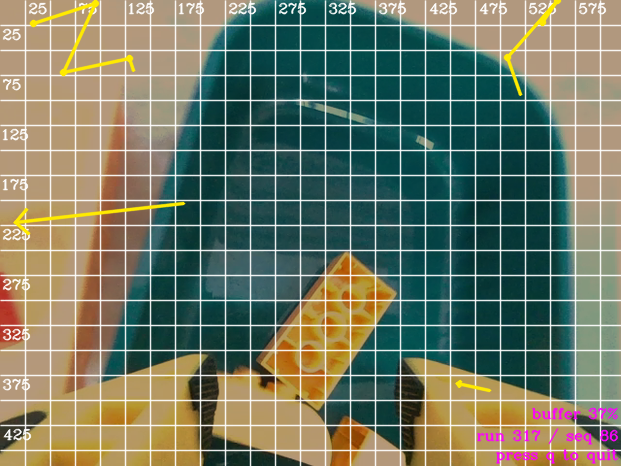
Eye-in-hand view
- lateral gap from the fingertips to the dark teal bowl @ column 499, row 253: Right by 9.9 cm
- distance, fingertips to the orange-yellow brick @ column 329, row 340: 7.8 cm
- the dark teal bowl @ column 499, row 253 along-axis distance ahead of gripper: 10.3 cm
